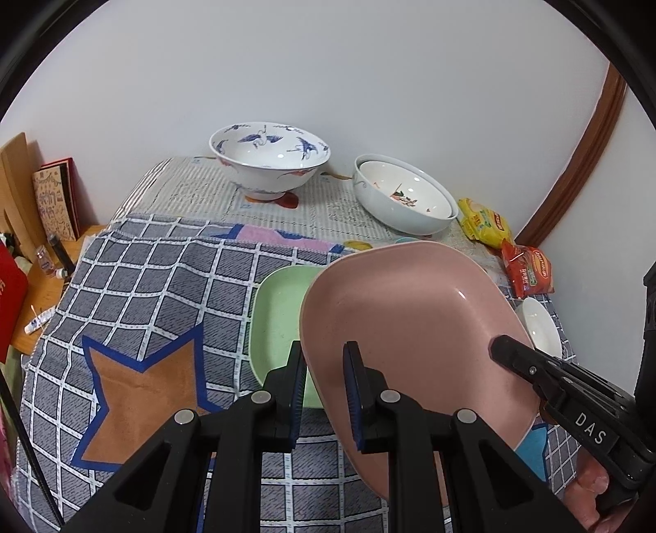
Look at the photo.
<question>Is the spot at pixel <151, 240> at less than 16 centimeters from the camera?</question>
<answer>no</answer>
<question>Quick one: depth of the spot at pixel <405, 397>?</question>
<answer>around 7.6 centimeters</answer>
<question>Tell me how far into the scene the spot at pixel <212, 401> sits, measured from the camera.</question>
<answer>around 17.1 centimeters</answer>
